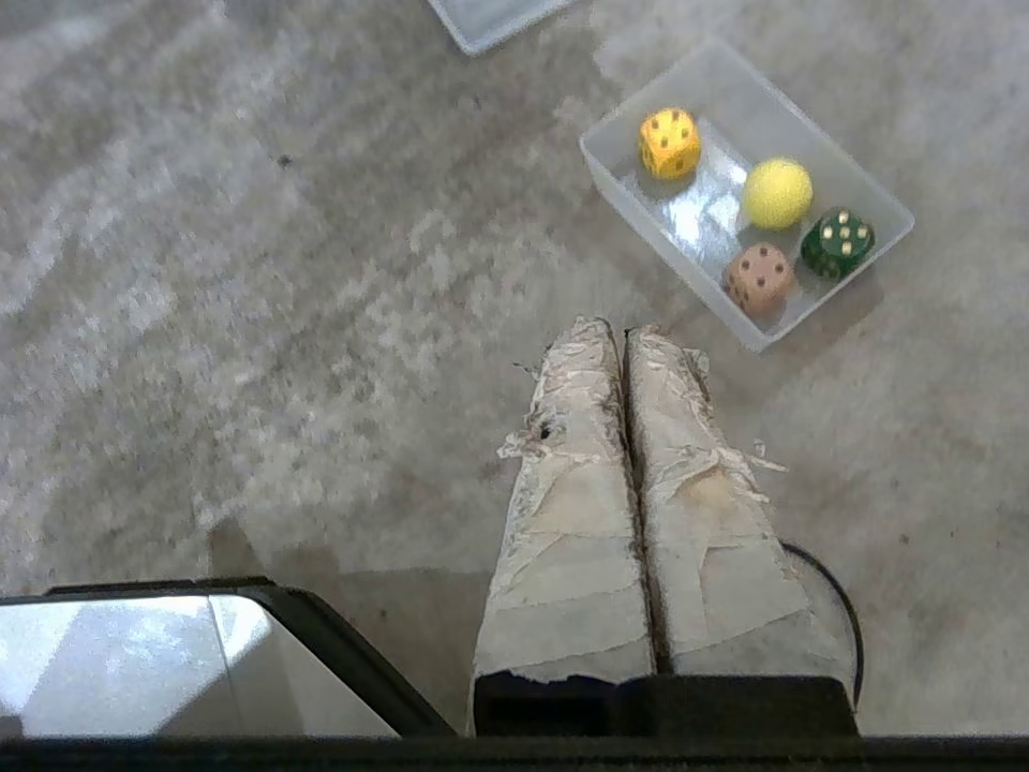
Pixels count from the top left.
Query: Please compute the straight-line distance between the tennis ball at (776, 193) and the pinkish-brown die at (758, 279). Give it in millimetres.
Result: approx 86 millimetres
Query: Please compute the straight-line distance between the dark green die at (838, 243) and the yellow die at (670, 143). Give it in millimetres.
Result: approx 187 millimetres
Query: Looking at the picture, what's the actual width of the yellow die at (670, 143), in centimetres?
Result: My estimate is 6.2 centimetres.
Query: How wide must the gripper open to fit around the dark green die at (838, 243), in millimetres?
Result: Approximately 56 millimetres.
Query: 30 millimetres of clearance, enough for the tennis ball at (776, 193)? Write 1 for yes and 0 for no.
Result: 0
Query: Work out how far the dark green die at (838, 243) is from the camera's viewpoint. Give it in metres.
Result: About 0.631 metres.
